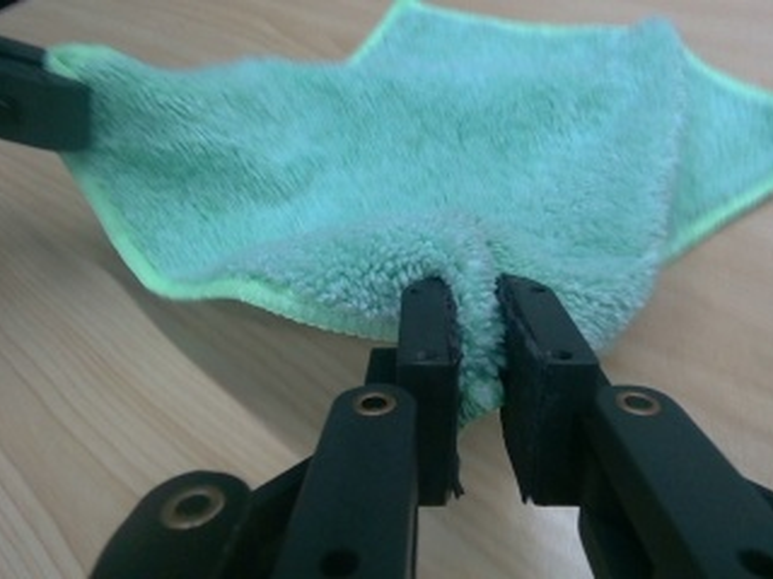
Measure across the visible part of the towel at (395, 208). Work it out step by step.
Actual size: about 22.0 cm
Endpoints: (80, 184), (711, 233)
Size in pixels = sqrt((711 - 80)^2 + (233 - 184)^2) = 633 px
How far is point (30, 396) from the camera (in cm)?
18.2
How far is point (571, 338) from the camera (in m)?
0.080
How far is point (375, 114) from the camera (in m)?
0.233
